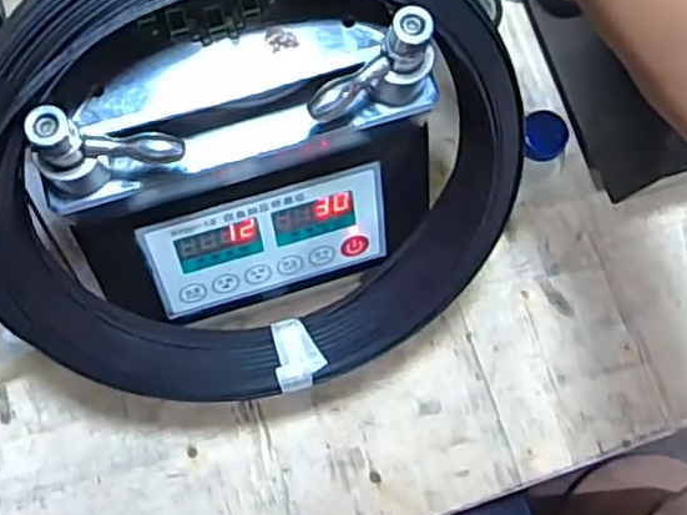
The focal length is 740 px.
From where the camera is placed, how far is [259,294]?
0.508 metres

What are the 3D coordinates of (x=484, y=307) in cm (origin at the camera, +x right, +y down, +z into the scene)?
(11.6, 4.0, 63.1)

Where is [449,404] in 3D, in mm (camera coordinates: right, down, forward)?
(84, 117, 619)

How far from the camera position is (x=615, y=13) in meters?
0.313

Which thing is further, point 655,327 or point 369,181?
point 655,327

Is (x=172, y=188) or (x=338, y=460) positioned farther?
(x=338, y=460)

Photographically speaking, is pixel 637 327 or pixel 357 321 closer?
pixel 357 321

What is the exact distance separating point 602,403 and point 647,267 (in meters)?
0.120

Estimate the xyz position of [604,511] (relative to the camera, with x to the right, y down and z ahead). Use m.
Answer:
(0.419, 0.407, 1.276)

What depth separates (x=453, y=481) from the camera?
0.609 meters

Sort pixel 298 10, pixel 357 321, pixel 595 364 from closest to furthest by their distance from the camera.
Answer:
pixel 298 10, pixel 357 321, pixel 595 364

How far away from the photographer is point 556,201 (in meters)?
0.647

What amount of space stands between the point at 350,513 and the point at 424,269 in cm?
22.8

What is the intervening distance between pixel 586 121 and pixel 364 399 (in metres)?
0.302

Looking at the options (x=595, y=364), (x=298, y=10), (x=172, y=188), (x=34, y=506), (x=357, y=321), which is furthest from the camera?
(x=595, y=364)

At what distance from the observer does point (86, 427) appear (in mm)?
589

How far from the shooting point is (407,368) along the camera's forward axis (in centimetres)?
61.9

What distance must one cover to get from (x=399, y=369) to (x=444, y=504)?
0.107 m

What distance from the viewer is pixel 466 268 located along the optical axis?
0.460 m

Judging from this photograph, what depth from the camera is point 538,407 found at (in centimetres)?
62.5

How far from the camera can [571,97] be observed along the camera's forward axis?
0.648 m

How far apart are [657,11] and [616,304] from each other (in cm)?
38.5

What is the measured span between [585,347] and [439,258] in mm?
225
